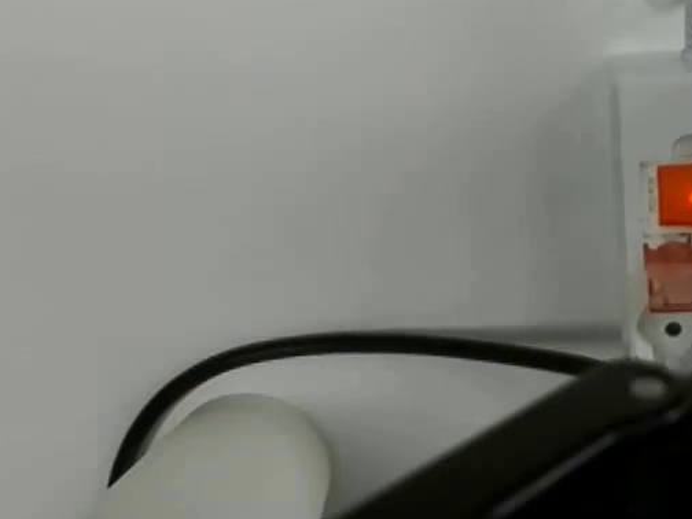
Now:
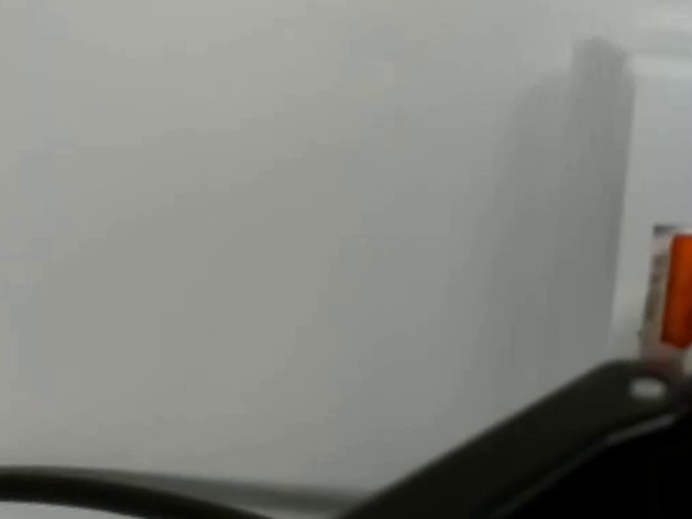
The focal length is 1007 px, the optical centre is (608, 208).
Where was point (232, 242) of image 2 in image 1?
[479, 180]
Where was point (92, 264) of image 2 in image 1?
[381, 198]
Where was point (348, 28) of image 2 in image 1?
[564, 41]
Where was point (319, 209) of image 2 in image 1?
[539, 156]
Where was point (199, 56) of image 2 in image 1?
[464, 61]
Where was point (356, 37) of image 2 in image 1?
[569, 47]
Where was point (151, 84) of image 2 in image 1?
[430, 79]
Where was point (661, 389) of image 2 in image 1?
on the gripper
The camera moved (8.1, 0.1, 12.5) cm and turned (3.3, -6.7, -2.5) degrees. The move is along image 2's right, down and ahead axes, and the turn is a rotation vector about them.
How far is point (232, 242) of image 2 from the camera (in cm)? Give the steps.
In image 1: (479, 180)
Lens distortion: small
Corrected for the turn = (479, 180) rotated by (-3.3, 6.7, 2.5) degrees = (598, 235)
Parallax in x = 598 - 232 = 366 px
Pixels from centre = 598 - 608 = -10 px
Depth = (focal length × move right - pixels from centre × move ahead) / parallax = (1007 × 8.1 - (-10) × 12.5) / 366 = (8156.7 - (-125)) / 366 = 8281.7 / 366 = 22.6 cm
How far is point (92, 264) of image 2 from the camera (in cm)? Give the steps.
In image 1: (381, 198)
Lens distortion: small
Corrected for the turn = (381, 198) rotated by (-3.3, 6.7, 2.5) degrees = (501, 249)
Parallax in x = 501 - 92 = 409 px
Pixels from centre = 501 - 608 = -107 px
Depth = (focal length × move right - pixels from centre × move ahead) / parallax = (1007 × 8.1 - (-107) × 12.5) / 409 = (8156.7 - (-1337.5)) / 409 = 9494.2 / 409 = 23.2 cm
